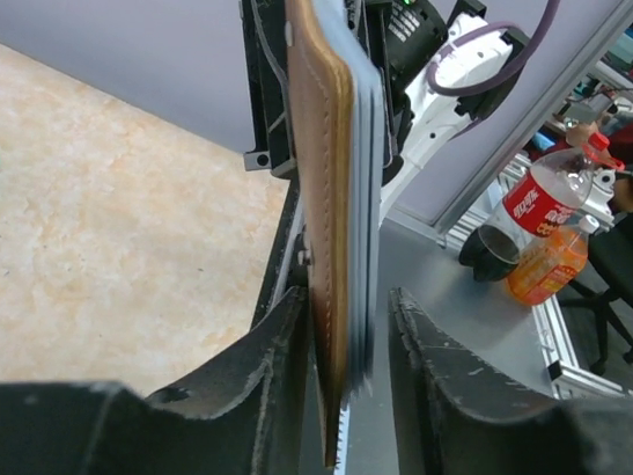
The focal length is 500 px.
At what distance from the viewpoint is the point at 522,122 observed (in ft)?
2.754

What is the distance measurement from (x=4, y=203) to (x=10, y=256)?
3.17 inches

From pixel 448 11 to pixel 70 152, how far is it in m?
0.587

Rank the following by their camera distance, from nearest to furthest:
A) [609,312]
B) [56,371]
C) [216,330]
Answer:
[56,371] → [216,330] → [609,312]

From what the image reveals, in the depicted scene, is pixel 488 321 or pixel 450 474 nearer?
pixel 450 474

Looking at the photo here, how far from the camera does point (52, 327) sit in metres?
0.536

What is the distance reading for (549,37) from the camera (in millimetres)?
762

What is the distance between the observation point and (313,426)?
0.584 meters

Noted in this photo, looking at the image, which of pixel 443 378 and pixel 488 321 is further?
pixel 488 321

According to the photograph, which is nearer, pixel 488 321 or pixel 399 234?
pixel 488 321

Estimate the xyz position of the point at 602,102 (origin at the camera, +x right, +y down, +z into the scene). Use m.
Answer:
(0.591, -0.279, 0.990)

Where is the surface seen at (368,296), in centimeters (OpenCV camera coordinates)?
(1.2, 1.4, 11.8)

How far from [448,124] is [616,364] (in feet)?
8.216

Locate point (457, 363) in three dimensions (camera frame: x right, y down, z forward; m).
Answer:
(0.025, 0.022, 0.087)

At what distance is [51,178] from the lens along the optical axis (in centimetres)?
66.7

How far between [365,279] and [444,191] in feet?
2.862

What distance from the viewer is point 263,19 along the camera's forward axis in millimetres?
236

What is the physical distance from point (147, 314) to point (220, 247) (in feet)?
0.516

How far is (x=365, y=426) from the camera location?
61.4 cm

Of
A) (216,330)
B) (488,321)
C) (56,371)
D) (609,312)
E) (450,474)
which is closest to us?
(450,474)

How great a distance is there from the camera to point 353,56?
102mm

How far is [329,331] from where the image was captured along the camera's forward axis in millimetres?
122

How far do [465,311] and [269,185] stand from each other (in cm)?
40.4
